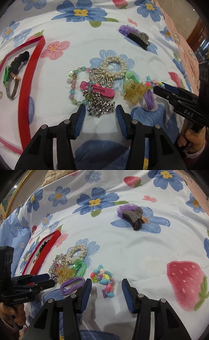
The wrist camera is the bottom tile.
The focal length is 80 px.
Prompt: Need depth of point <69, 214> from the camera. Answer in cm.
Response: 41.4 centimetres

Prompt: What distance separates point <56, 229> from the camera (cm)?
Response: 37.8 centimetres

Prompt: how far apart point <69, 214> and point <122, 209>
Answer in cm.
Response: 36.4 centimetres

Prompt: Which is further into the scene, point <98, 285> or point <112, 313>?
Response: point <98, 285>

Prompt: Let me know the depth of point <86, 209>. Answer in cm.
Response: 36.4 centimetres

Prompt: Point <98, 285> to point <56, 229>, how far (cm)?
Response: 42.8 centimetres

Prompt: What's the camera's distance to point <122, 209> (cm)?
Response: 23.1 centimetres

